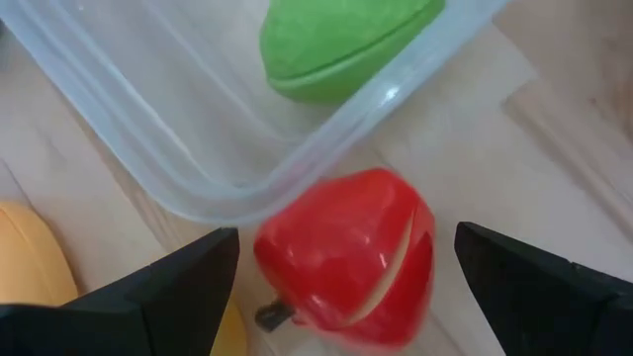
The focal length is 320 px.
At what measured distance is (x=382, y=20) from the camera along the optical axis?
94mm

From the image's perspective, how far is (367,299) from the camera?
0.09m

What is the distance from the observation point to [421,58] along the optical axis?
70 mm

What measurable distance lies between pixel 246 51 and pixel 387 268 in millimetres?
116

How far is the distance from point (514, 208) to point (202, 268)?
0.395 ft

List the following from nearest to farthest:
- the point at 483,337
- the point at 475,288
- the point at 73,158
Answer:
the point at 475,288 → the point at 483,337 → the point at 73,158

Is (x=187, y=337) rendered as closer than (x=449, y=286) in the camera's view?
Yes

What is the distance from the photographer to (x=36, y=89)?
6.46 inches

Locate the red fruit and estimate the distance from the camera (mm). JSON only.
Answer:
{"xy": [346, 257], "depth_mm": 86}

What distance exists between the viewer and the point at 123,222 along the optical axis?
0.15 metres

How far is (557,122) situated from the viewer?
0.423 feet

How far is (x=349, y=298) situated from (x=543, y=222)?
94 millimetres

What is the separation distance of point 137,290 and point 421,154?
11.3 centimetres

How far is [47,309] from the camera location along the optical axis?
1.61 inches

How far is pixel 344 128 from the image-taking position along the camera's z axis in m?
0.07

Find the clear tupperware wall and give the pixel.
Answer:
(297, 138)

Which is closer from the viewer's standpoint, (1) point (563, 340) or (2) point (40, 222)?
(1) point (563, 340)

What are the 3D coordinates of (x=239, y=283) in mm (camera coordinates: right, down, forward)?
(-35, 46, 144)

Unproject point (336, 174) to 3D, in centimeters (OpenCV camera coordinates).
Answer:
(0.8, -0.3, 14.0)

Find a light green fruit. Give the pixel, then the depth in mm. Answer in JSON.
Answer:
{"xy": [341, 40], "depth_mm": 95}
